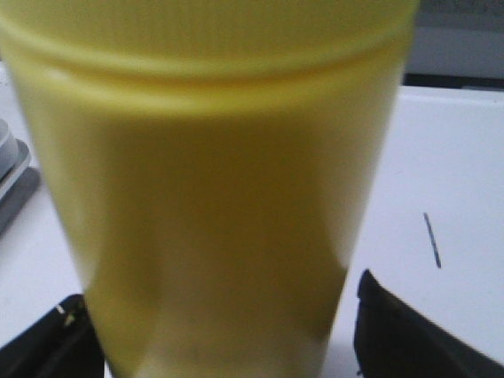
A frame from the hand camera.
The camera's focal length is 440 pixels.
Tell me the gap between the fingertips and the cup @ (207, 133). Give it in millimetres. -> 71 mm, roughly.
